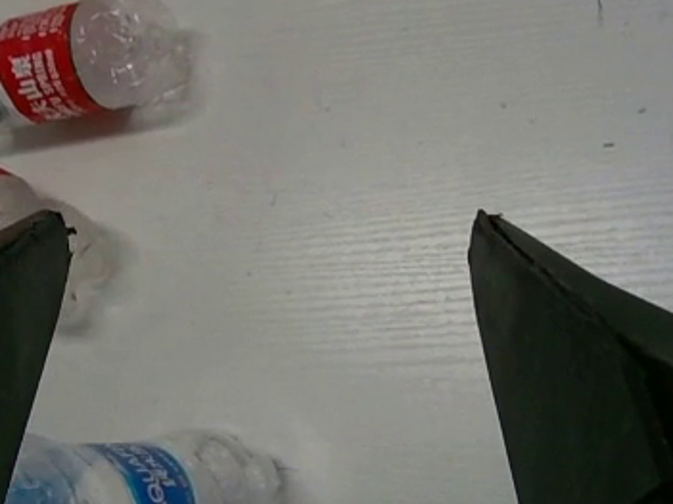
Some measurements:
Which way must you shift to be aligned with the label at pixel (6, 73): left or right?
left
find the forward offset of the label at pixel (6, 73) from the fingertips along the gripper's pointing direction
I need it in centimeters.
20.9
